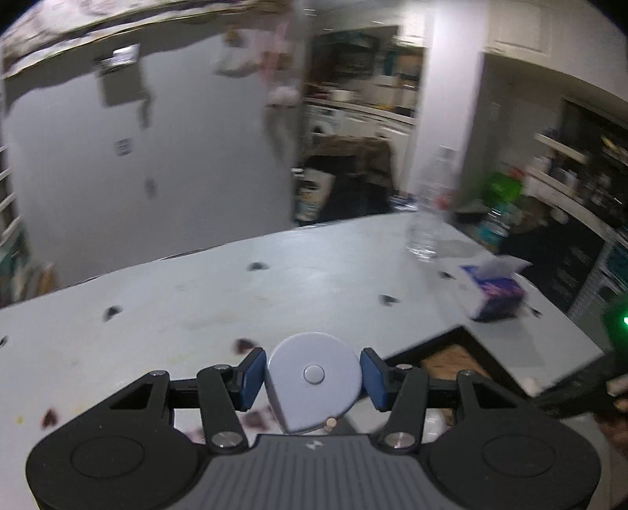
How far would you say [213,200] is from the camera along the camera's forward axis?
3.443 feet

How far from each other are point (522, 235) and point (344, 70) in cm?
260.7

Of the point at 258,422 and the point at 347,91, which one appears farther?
the point at 347,91

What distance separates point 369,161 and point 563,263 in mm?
1170

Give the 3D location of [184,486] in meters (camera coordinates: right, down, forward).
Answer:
(-0.025, 0.038, 0.042)

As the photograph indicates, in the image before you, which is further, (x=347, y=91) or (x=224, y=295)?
(x=347, y=91)

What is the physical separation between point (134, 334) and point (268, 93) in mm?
938

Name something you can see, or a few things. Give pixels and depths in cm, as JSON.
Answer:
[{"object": "white table", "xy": [220, 297], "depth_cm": 42.8}, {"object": "round lilac tape measure", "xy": [314, 383], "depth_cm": 13.2}]

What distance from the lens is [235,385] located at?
0.102 metres

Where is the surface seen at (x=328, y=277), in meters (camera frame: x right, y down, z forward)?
(0.024, -0.014, 0.488)

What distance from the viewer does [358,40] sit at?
6.513 feet

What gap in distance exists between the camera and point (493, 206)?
157.8 centimetres

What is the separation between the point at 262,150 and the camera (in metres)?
1.031

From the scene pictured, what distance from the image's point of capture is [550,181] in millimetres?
1110

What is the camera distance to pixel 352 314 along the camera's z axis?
16.78 inches

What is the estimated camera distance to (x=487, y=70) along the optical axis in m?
1.151

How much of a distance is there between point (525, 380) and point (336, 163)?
1032 mm

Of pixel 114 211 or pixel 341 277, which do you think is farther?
pixel 114 211
